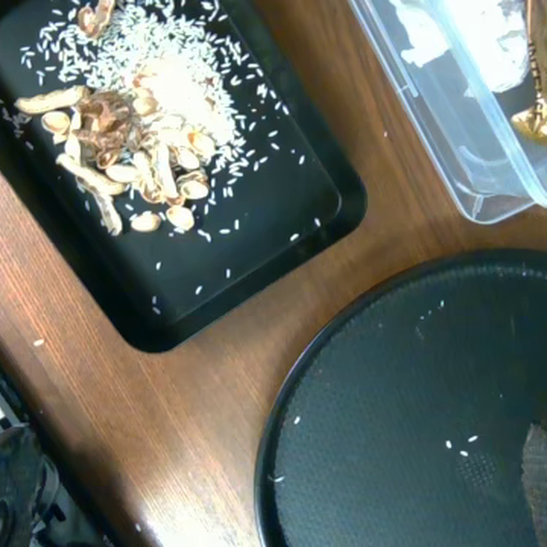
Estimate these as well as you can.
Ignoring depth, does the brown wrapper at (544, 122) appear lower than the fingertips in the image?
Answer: no
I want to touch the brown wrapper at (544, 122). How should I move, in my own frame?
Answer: right 17.8 cm; up 1.8 cm; forward 28.1 cm
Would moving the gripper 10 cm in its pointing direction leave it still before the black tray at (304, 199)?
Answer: yes
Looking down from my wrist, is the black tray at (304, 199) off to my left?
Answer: no
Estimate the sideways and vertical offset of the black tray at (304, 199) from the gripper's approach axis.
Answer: right 1.3 cm; down 3.6 cm
